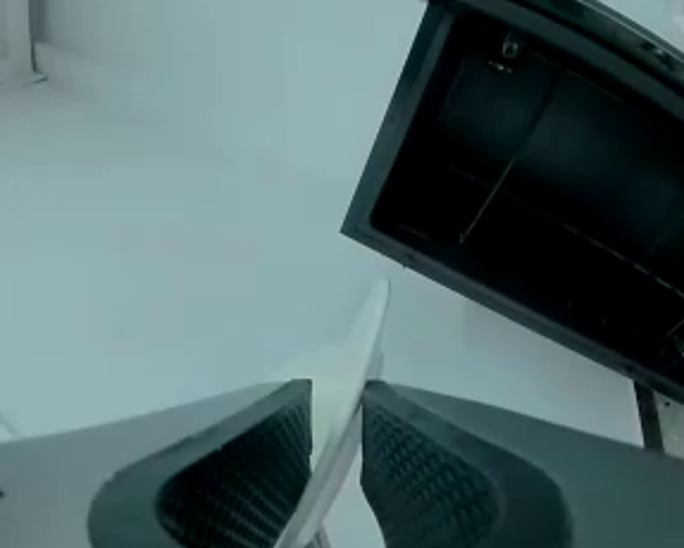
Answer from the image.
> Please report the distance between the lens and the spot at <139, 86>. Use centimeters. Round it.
92 centimeters
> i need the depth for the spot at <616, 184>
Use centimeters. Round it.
57 centimeters
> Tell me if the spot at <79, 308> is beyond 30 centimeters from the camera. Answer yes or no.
Yes
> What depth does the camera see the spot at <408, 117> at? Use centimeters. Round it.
36 centimeters
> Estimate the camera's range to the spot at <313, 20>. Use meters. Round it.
0.67 meters
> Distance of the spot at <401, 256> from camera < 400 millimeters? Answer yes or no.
No
